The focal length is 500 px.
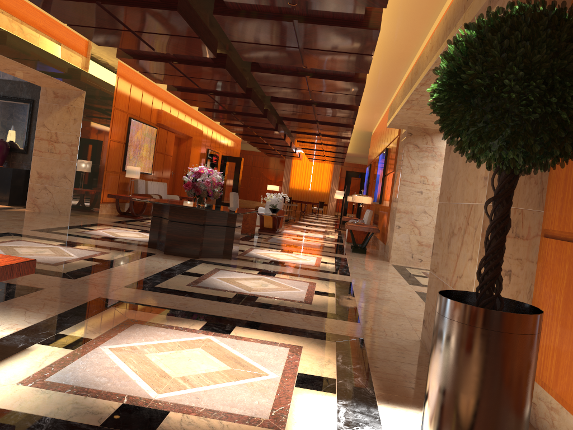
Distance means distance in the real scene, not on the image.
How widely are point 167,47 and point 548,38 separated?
24.8ft

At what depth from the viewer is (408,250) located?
387 inches

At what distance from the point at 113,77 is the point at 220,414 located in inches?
435

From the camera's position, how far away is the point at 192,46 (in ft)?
26.5

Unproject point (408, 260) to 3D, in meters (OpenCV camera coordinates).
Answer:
(2.41, 1.29, 9.82)

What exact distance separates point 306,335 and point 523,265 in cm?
176

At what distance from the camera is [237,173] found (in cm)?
2340

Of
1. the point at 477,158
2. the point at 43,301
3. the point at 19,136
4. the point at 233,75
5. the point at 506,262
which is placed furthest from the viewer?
the point at 19,136

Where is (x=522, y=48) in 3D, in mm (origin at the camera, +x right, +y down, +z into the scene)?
(789, -490, 1655)

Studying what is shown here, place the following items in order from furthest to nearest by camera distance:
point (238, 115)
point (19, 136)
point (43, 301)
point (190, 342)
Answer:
point (238, 115) > point (19, 136) > point (43, 301) > point (190, 342)

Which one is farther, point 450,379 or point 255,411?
point 255,411

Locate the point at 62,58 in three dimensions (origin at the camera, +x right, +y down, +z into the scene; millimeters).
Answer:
(-4494, -2739, 9943)

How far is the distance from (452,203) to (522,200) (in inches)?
32.5

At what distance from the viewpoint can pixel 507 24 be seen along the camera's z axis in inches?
70.3

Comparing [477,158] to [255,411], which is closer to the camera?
[477,158]

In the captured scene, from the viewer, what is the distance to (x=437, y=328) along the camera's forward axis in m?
1.95

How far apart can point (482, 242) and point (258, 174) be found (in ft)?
106

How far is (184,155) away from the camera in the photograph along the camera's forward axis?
61.2 feet

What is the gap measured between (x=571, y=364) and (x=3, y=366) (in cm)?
288

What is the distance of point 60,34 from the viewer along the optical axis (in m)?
9.75

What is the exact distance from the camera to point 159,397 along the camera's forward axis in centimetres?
251

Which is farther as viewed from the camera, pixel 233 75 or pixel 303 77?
pixel 233 75

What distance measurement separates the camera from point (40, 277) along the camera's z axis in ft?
15.6
